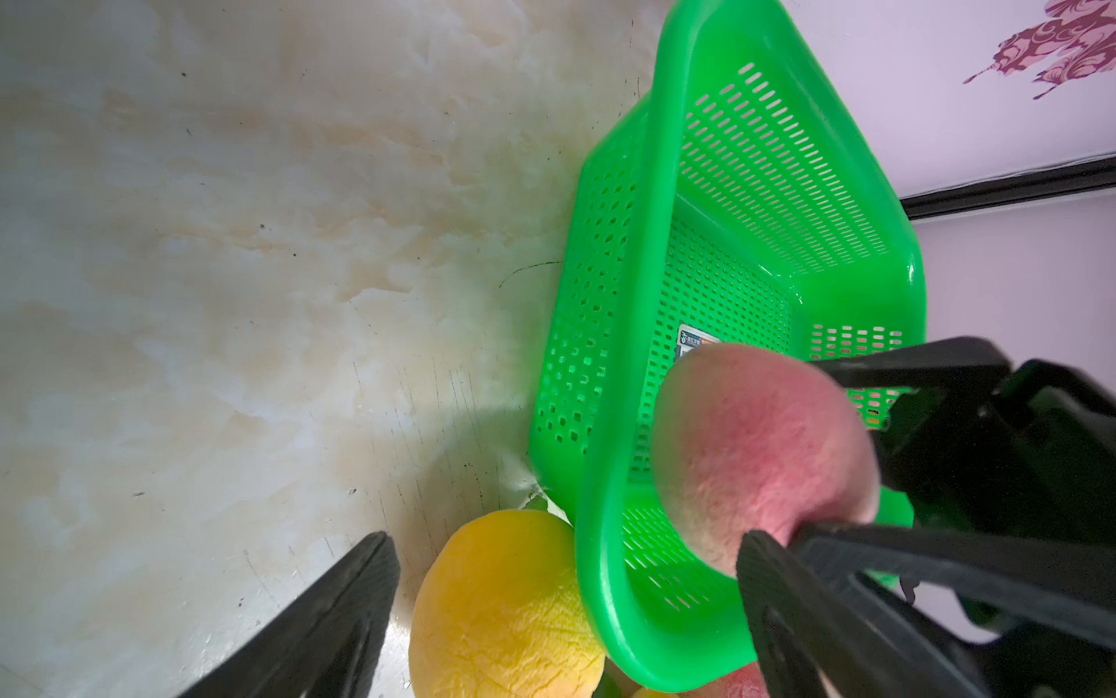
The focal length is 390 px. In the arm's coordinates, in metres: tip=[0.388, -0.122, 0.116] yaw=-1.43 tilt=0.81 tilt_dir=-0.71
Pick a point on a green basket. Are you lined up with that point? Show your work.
Green basket: pixel (741, 231)
Going straight down, the gripper lands at: (422, 463)
Offset right in the picture ≈ 0.246 m
Offset up in the picture ≈ 0.134 m
Picture right, in the arm's axes = (cos(yaw), sin(yaw)) = (cos(-1.43), sin(-1.43)) = (0.140, -0.990)
Picture up, in the arm's axes = (-sin(yaw), cos(yaw)) = (0.990, 0.140)
Move = offset right × picture right + offset up × picture up = 0.246 × (0.140, -0.990) + 0.134 × (0.990, 0.140) = (0.167, -0.225) m
New position = tip + move = (0.388, -0.122) + (0.167, -0.225) = (0.555, -0.347) m
Distance to move = √(0.167² + (-0.225)²) = 0.280 m
Lined up (within 0.02 m)? 0.280 ≥ 0.02, so no
